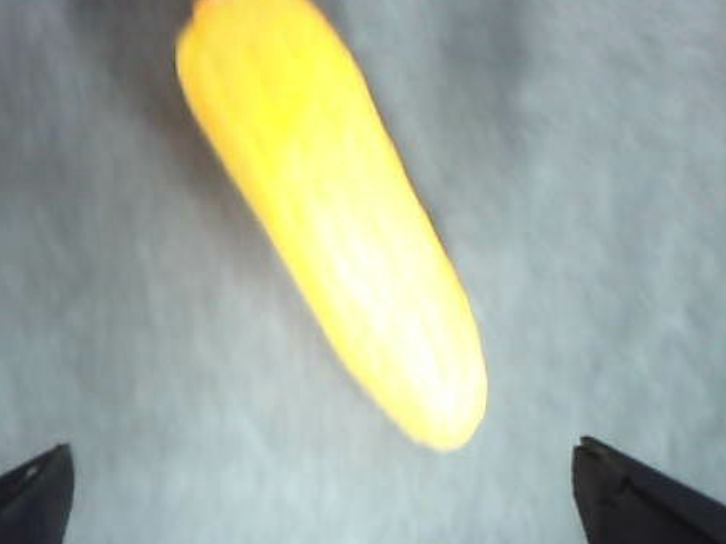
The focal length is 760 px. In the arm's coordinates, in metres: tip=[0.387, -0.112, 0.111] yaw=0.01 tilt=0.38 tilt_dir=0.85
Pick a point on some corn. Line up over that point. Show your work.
Corn: at (331, 202)
Where the gripper would land: (244, 378)
Gap right in the picture ≈ 0.015 m
Gap up in the picture ≈ 0.050 m
Picture right, in the arm's axes = (cos(yaw), sin(yaw)) = (cos(0.01), sin(0.01)) = (1.000, 0.010)
Picture up, in the arm's axes = (-sin(yaw), cos(yaw)) = (-0.010, 1.000)
Move = gap right × picture right + gap up × picture up = 0.015 × (1.000, 0.010) + 0.050 × (-0.010, 1.000) = (0.014, 0.050) m
New position = tip + move = (0.387, -0.112) + (0.014, 0.050) = (0.401, -0.062) m
Length of the move = √(0.014² + 0.050²) = 0.052 m
Lined up already (within 0.02 m)? 0.052 ≥ 0.02, so no
